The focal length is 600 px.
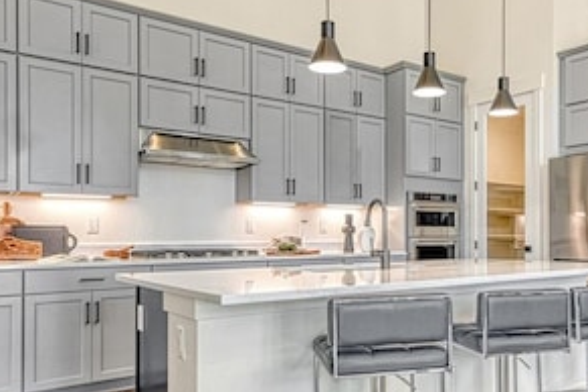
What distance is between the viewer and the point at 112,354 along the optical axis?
13.4ft

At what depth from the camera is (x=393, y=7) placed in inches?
257

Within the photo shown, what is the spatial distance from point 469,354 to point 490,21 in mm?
3883

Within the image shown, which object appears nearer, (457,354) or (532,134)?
(457,354)

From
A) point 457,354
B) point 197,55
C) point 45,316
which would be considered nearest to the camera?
point 457,354

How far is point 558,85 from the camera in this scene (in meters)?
5.18

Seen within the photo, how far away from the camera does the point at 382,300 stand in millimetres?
2109

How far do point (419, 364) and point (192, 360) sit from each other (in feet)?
2.65

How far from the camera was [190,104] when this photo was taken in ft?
15.9

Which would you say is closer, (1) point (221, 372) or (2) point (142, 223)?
(1) point (221, 372)

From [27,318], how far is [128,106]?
5.33ft

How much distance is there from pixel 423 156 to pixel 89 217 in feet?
9.87

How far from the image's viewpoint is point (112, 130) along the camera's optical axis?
4.49 meters

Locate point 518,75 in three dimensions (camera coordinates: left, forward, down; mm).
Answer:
(-2089, 5450, -1107)

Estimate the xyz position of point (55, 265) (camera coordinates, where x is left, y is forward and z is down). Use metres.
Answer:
(1.46, 3.93, 0.44)

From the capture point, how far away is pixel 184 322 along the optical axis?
7.40 ft

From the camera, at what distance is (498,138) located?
5788mm

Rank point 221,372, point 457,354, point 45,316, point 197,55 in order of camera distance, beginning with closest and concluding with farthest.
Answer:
point 221,372 < point 457,354 < point 45,316 < point 197,55

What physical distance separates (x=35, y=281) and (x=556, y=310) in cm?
304

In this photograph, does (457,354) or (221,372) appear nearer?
(221,372)

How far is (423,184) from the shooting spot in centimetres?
577

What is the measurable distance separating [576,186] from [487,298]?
2865 millimetres

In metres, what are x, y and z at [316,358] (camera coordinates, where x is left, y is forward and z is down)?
(-0.10, 2.41, 0.66)
